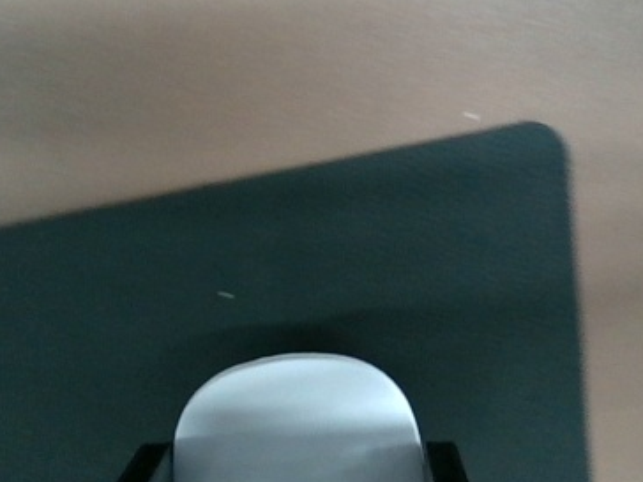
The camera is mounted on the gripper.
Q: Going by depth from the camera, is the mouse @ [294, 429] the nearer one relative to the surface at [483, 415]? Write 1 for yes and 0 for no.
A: 1
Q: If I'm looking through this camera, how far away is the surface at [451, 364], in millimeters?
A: 189 mm
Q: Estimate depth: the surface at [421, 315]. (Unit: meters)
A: 0.184 m
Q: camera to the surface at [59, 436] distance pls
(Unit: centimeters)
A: 19.1 cm
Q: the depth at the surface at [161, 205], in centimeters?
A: 17.0 cm
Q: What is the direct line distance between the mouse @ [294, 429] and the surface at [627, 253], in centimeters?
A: 9.9 cm
